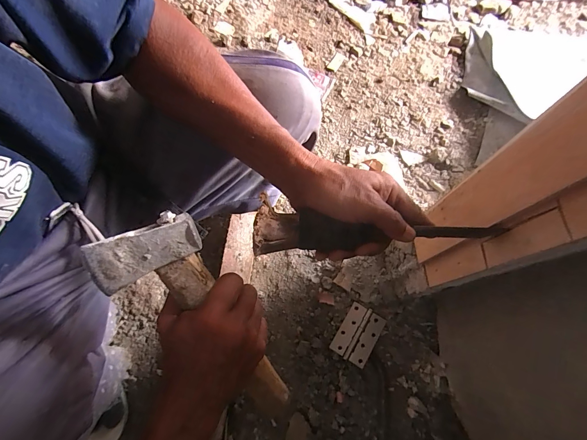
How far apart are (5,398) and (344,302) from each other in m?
0.488

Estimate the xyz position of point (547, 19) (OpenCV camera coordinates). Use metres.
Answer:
(0.825, -0.652, 0.977)

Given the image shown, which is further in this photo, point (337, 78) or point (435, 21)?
point (435, 21)

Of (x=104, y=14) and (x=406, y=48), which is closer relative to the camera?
(x=104, y=14)

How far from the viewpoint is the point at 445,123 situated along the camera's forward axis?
2.670 feet

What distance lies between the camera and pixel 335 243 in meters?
0.290

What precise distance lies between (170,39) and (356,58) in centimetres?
76.8

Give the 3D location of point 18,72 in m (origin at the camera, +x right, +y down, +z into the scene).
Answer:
(-0.182, -0.098, 0.199)

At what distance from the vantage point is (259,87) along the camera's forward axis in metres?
0.336

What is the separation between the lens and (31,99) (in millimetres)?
216

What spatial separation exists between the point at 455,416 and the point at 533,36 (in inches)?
45.00

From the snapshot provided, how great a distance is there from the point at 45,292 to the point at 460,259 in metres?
0.461

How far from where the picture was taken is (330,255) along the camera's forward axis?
0.957 ft

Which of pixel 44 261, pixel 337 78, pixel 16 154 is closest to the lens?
pixel 16 154

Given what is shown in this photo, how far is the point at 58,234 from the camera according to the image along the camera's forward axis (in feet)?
1.020

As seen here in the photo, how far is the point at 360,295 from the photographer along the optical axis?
58.8 cm

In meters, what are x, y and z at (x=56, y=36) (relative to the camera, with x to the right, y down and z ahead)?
(-0.174, -0.135, 0.221)

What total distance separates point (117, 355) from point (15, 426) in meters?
0.263

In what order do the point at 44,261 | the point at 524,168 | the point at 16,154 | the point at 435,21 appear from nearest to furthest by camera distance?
the point at 16,154, the point at 524,168, the point at 44,261, the point at 435,21

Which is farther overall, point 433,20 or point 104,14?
point 433,20

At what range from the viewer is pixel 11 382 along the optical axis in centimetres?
23.8

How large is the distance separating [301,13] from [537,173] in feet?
3.194

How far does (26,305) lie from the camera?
0.285m
